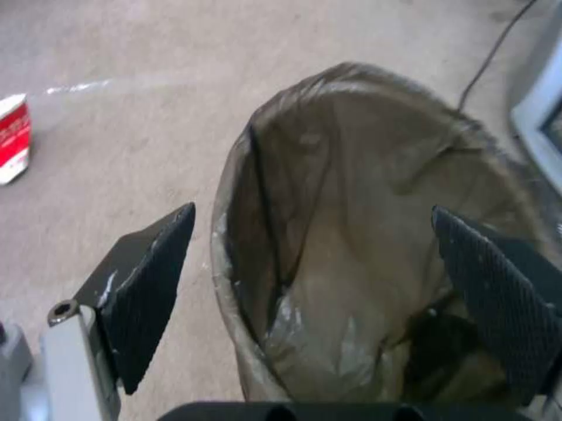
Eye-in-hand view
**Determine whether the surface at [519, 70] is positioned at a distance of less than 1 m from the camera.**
Yes.

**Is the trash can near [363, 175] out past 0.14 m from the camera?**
Yes.

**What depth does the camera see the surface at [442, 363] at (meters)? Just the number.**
0.310

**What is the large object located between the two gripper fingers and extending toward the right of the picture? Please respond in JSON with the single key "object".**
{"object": "lined trash bin"}

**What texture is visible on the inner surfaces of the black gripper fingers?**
Fine parallel ridges

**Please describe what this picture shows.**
The picture shows a view from a gripper with two black fingers positioned above a bin lined with a dark plastic bag, with a red and white object on the floor to the left.

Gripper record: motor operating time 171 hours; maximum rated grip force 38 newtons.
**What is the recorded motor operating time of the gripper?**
171 hours

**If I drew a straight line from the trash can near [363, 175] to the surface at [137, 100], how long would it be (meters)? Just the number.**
0.527

